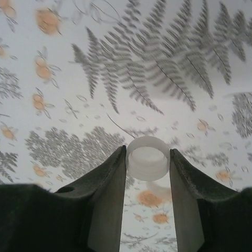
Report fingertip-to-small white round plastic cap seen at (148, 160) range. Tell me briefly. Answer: Something like 0.009 m.
